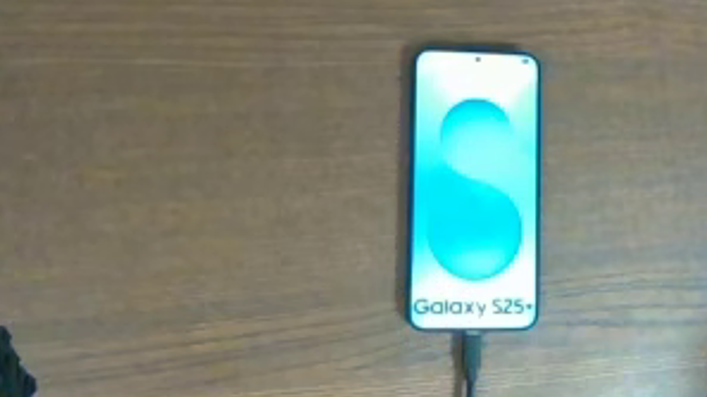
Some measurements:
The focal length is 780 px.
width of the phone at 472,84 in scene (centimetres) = 7.4
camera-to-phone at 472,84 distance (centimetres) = 44.8
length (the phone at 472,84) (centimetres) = 15.8
